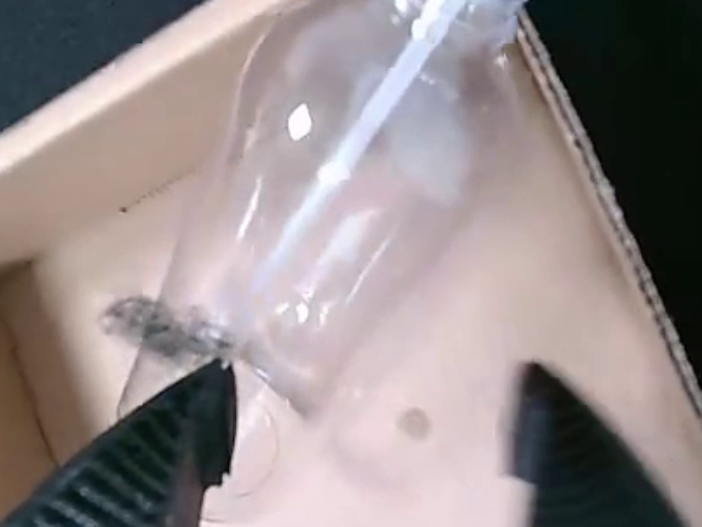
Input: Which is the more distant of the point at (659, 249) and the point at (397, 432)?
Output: The point at (397, 432).
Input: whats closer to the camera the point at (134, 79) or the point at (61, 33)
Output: The point at (134, 79).
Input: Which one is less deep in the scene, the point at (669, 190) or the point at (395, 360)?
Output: The point at (669, 190).
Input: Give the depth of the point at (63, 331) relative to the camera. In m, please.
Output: Roughly 0.208 metres.
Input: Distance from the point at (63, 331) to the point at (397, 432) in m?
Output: Roughly 0.095 metres.
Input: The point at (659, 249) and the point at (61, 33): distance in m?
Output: Roughly 0.149 metres.
